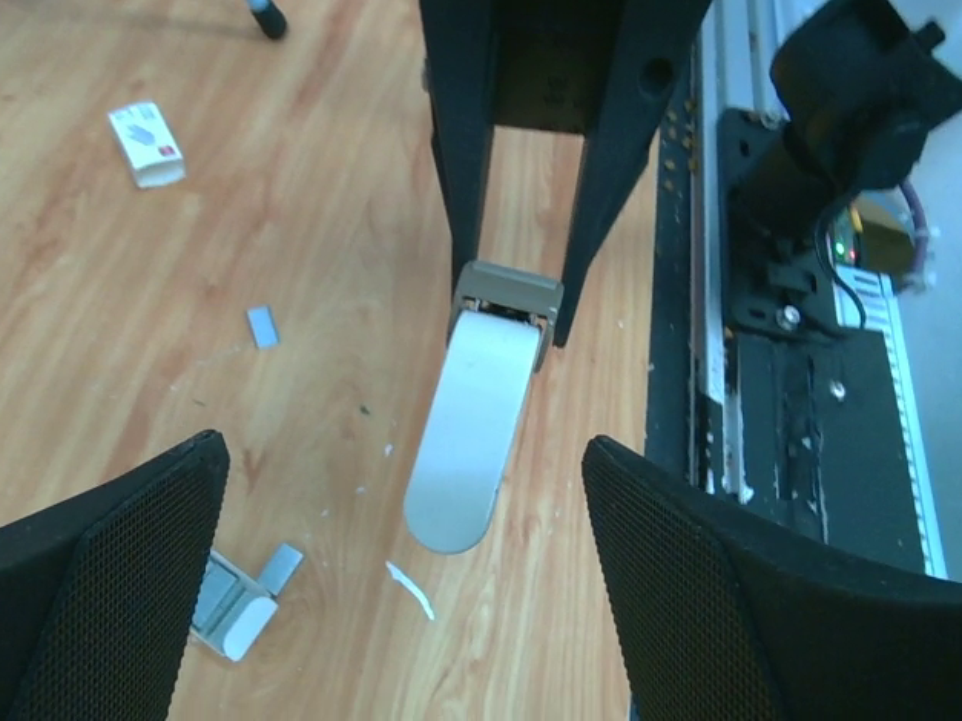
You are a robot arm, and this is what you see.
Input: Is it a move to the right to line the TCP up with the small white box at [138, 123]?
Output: no
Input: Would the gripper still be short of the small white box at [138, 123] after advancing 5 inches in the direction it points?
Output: yes
